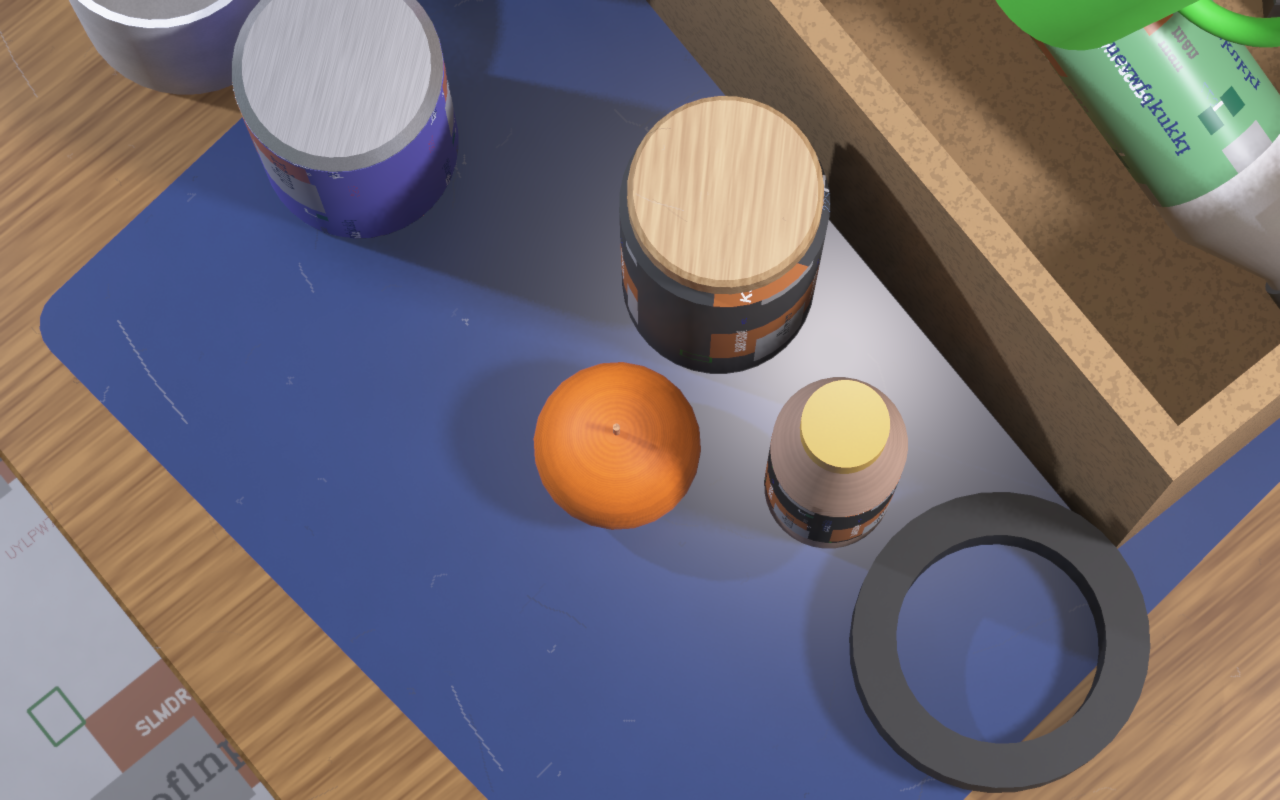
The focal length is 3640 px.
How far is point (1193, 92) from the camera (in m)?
1.286
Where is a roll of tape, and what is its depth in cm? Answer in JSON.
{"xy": [1055, 545], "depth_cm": 132.3}
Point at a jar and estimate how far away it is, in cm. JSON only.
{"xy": [722, 234], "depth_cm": 122.2}
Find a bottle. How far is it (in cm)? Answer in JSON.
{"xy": [834, 462], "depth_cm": 122.4}
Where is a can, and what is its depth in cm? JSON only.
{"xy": [348, 110], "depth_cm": 126.6}
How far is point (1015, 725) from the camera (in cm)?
133.5
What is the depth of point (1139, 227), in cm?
136.7
